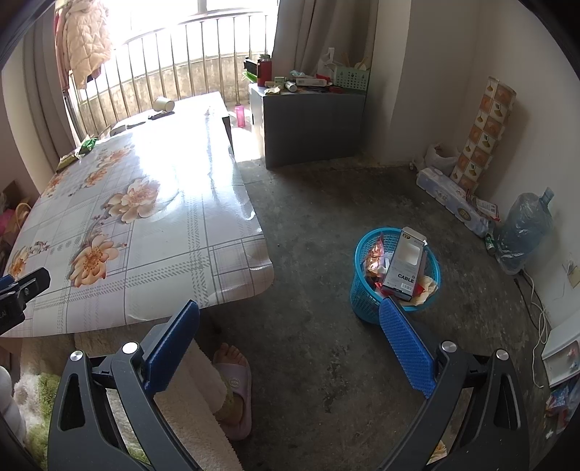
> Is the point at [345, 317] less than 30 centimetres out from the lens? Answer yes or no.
no
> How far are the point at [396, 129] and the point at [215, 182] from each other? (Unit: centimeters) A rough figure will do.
116
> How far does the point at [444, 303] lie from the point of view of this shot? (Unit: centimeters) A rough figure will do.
66
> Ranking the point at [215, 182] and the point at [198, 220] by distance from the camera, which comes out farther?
point at [215, 182]
